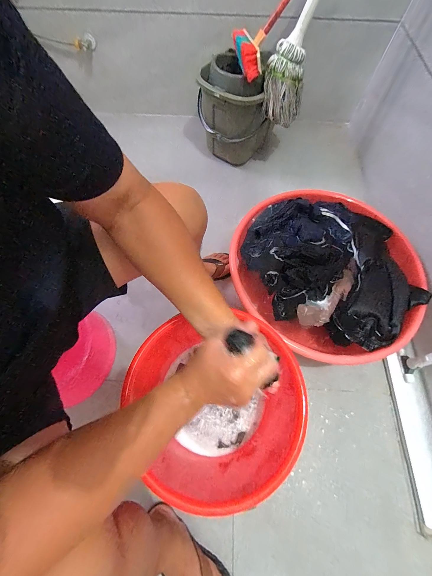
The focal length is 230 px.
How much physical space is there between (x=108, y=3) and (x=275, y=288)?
1270 mm

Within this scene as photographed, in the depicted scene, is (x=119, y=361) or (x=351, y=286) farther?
(x=119, y=361)

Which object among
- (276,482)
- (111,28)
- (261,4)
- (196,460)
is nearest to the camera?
(276,482)

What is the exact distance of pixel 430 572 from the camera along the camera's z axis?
1.830 ft

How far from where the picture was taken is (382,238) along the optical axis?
74.8 centimetres

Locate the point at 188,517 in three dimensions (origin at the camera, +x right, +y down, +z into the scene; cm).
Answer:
(-7.3, 60.0, 61.1)

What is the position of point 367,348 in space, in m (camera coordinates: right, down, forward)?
(0.397, 0.158, 0.613)

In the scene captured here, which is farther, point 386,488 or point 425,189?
point 425,189

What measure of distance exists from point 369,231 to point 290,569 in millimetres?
955

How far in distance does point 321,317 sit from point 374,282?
0.21 meters

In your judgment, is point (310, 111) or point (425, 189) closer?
point (425, 189)

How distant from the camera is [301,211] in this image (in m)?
0.77

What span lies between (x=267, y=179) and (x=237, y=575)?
4.461ft

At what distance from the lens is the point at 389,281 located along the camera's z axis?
2.265ft

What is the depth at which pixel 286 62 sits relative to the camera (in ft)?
2.56

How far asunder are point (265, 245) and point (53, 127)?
0.58 meters

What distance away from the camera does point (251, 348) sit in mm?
297

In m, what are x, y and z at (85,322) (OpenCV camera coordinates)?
(-0.358, 0.095, 0.644)

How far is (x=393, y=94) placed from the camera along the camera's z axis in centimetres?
99.6

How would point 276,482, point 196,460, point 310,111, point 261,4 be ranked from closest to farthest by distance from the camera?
point 276,482 → point 196,460 → point 261,4 → point 310,111

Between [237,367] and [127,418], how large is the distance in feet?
0.47

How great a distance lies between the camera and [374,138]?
1158 mm

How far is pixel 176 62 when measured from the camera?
39.91 inches
